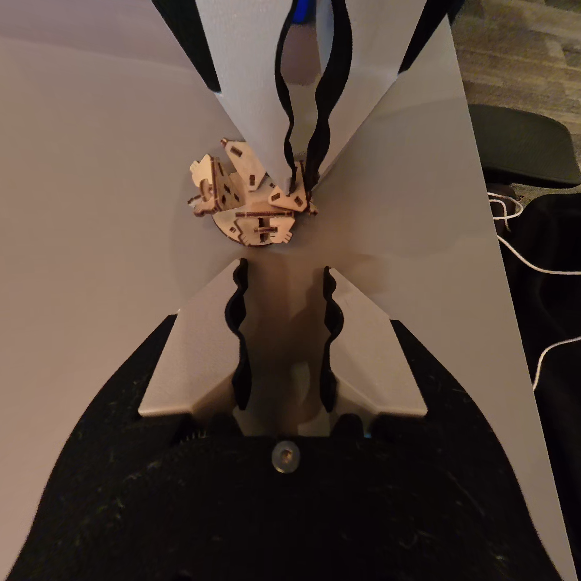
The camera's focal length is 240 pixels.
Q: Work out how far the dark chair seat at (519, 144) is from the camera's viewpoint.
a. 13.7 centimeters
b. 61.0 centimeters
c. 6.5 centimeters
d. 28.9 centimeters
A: d
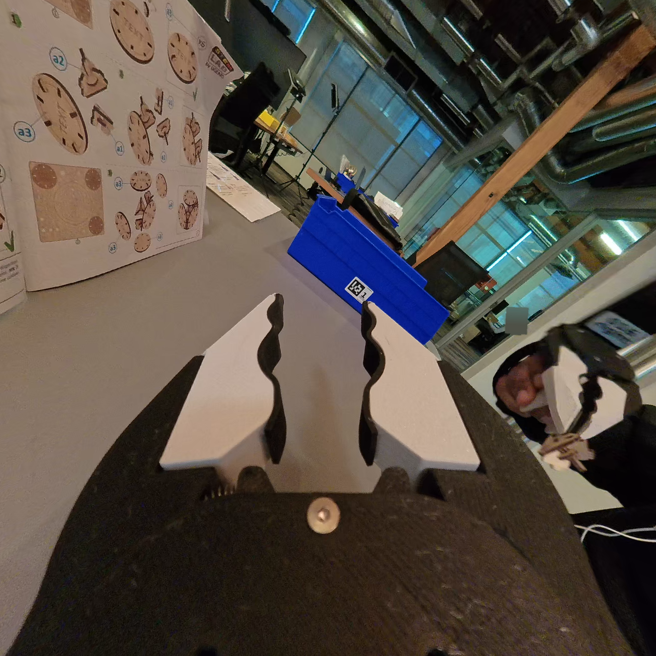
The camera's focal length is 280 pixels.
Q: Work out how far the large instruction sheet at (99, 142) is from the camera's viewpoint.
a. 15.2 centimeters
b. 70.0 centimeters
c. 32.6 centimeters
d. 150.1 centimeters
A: a
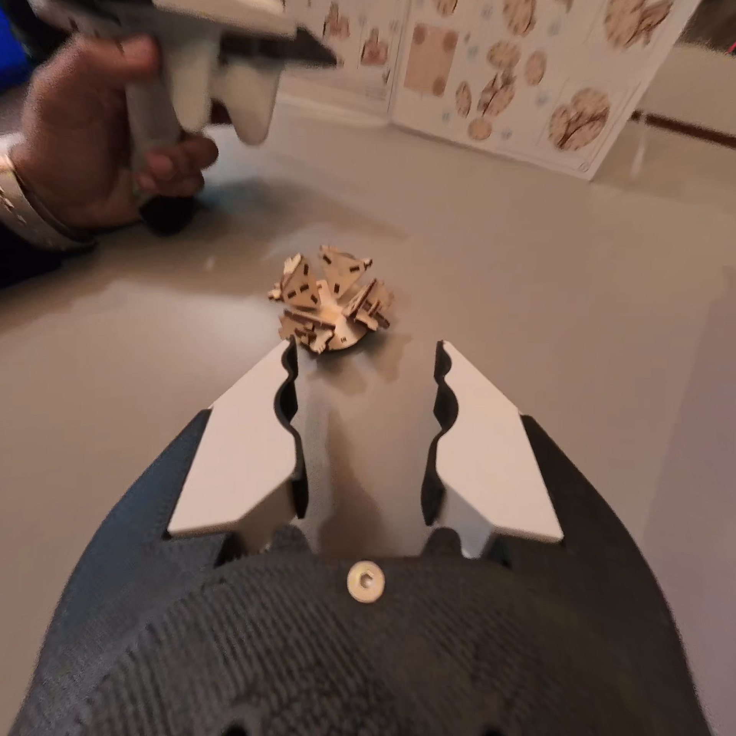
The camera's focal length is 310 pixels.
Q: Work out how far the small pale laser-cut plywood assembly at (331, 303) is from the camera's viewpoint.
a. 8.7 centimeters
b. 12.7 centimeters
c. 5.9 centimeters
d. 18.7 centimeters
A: d
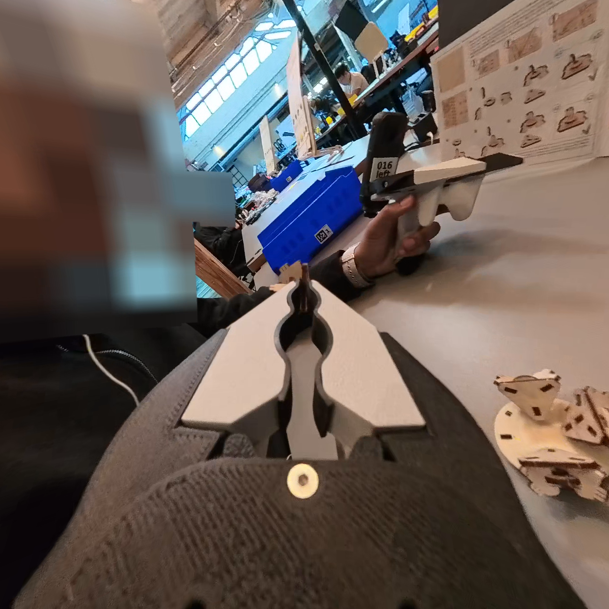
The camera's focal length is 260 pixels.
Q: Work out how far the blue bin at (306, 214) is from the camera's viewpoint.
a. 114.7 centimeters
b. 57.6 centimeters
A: b
